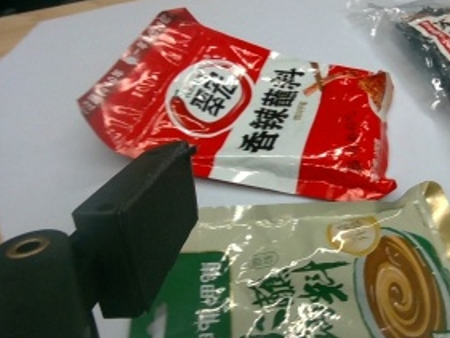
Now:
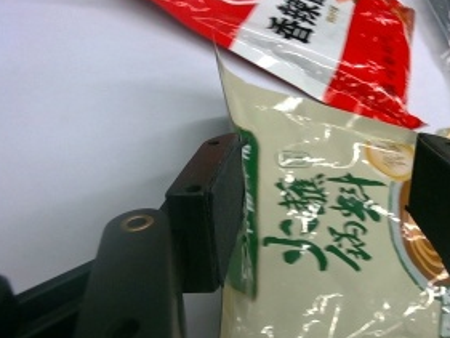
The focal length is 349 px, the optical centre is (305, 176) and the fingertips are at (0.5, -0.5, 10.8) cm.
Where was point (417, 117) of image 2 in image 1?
[393, 180]
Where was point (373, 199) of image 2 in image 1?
[338, 280]
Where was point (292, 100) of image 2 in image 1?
[258, 208]
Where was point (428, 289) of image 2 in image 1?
out of view
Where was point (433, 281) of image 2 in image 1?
out of view
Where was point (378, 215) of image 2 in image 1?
[345, 294]
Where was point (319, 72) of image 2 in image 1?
[287, 171]
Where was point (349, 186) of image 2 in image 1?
[313, 273]
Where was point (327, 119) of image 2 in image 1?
[292, 214]
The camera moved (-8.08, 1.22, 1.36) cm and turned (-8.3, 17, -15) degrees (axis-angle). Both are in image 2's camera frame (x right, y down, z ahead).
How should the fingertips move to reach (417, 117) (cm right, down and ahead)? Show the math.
In image 1: (393, 180)
Lens distortion: small
Without the rotation = (393, 180) rotated by (8.3, -17, 15) degrees = (291, 139)
Parallax in x = 291 − 417 = -126 px
Pixels from centre = 291 − 305 = -14 px
Depth = (focal length × move right − pixels from centre × move ahead) / parallax = (349 × (-8.08) − (-14) × 1.36) / (-126) = (-2819.92 − (-19.04)) / (-126) = -2800.88 / (-126) = 22.2 cm
Right of the camera = (x − centre x) × depth / focal length = (417 − 305) × 22.2 / 349 = 7.1 cm
Down from the camera = (y − centre y) × depth / focal length = (117 − 176) × 22.2 / 349 = -3.8 cm
From the fingertips = (right, down, depth) − fingertips = (7.1, -3.8, 22.2) − (0.5, -0.5, 10.8) = (6.6, -3.3, 11.4) cm
Between the fingers? no
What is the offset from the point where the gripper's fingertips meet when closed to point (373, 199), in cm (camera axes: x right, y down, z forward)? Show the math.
In image 1: (338, 280)
Lens distortion: small
Without the rotation = (338, 280) rotated by (8.3, -17, 15) degrees = (213, 220)
Parallax in x = 213 − 373 = -160 px
Pixels from centre = 213 − 305 = -92 px
Depth = (focal length × move right − pixels from centre × move ahead) / parallax = (349 × (-8.08) − (-92) × 1.36) / (-160) = (-2819.92 − (-125.12)) / (-160) = -2694.8 / (-160) = 16.8 cm
Right of the camera = (x − centre x) × depth / focal length = (373 − 305) × 16.8 / 349 = 3.3 cm
Down from the camera = (y − centre y) × depth / focal length = (199 − 176) × 16.8 / 349 = 1.1 cm
From the fingertips = (right, down, depth) − fingertips = (3.3, 1.1, 16.8) − (0.5, -0.5, 10.8) = (2.8, 1.6, 6.0) cm
Between the fingers? no
